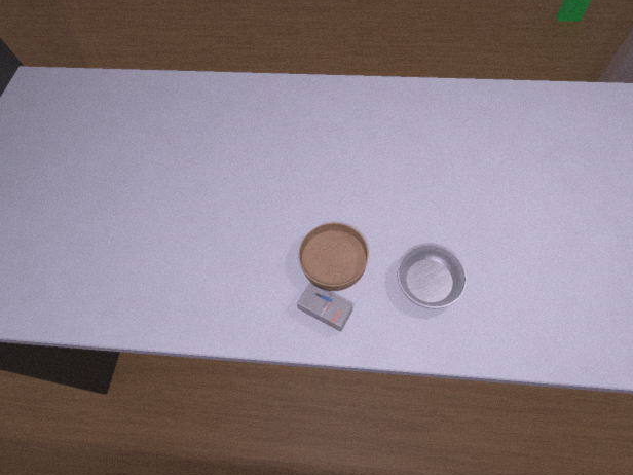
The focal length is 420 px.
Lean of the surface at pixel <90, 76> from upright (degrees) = 90°
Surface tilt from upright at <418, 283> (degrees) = 90°
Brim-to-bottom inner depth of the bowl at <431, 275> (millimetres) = 24 millimetres
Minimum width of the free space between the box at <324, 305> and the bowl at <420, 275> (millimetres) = 81 millimetres
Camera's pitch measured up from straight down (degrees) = 28°
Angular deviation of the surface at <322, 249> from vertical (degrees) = 90°
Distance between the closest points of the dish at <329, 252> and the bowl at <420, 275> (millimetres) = 50 millimetres
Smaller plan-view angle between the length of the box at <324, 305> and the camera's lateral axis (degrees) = 30°
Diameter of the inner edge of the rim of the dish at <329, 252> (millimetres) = 112 millimetres
